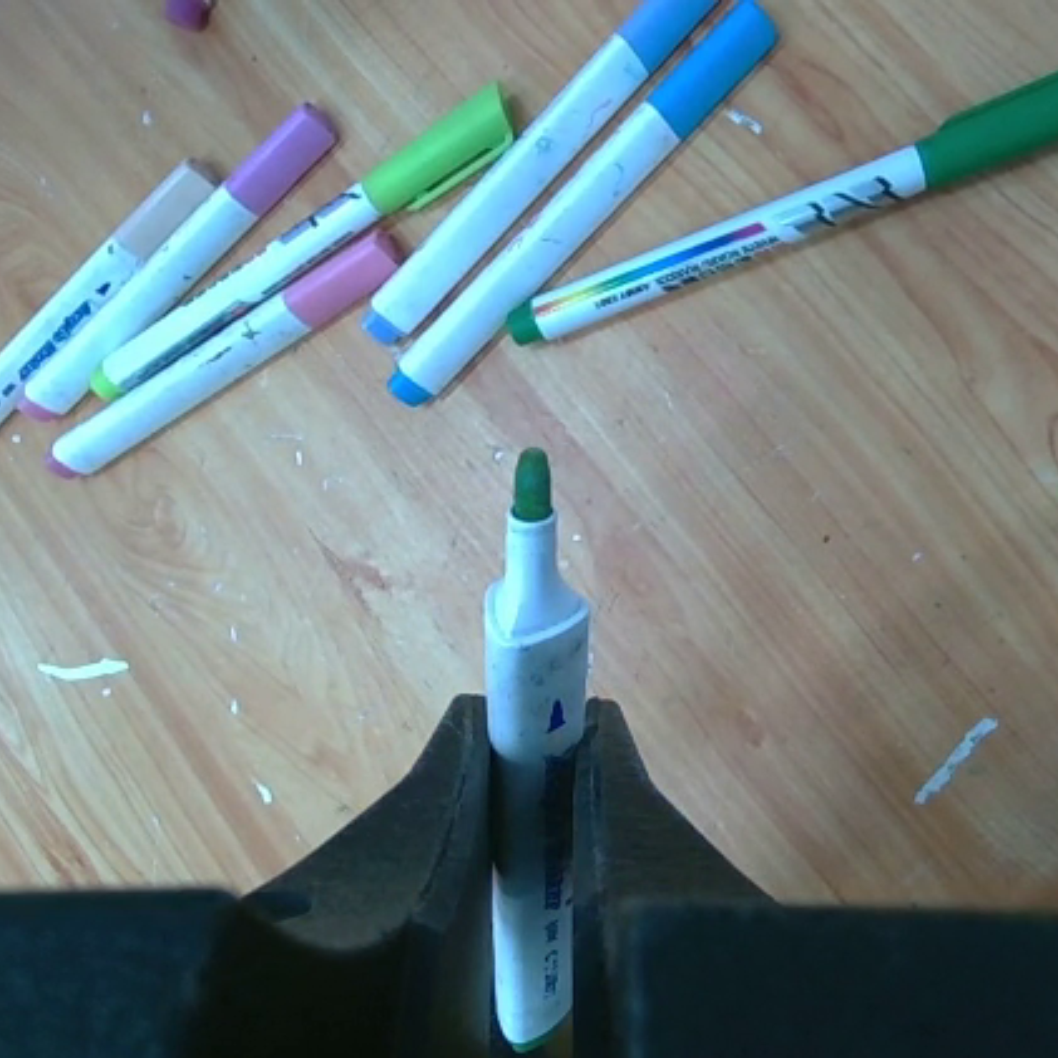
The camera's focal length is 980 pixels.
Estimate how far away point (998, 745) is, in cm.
22.2
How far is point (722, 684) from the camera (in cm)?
24.0
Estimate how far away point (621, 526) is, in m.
0.24
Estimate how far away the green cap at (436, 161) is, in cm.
24.7
